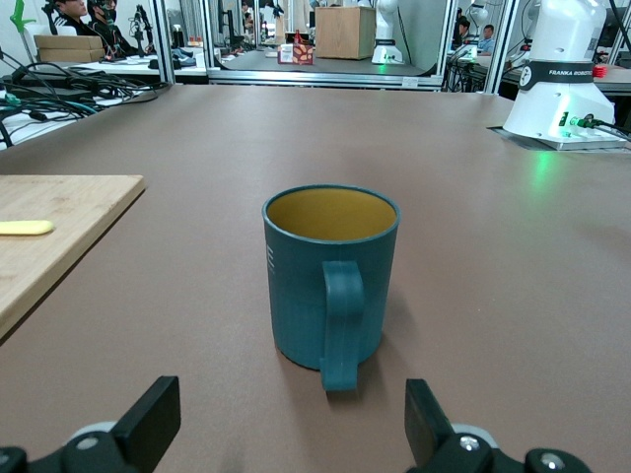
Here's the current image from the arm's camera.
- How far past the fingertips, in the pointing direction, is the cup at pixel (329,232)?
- ~10.6 centimeters
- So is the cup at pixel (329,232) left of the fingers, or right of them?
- Right
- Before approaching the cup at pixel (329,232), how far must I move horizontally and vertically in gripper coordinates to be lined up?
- 1.8 centimeters to the right, then 5.9 centimeters up
